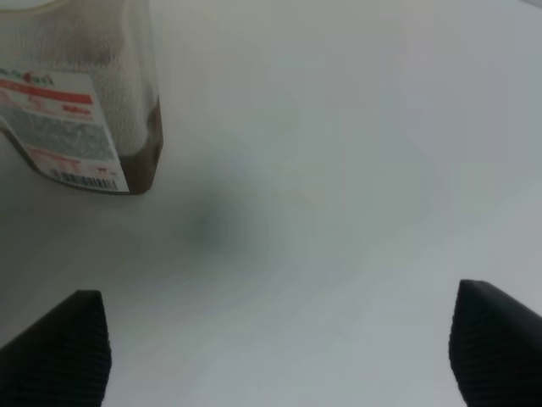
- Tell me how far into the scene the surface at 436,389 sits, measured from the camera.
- Roughly 0.258 m
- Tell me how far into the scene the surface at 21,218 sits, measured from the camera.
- Roughly 0.251 m
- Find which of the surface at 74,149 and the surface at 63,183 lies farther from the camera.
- The surface at 63,183
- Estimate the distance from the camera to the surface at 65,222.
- Roughly 0.254 m
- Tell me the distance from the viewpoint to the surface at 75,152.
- Roughly 0.210 m
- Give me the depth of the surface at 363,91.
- Roughly 0.306 m
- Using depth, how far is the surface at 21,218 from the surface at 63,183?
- Roughly 0.025 m
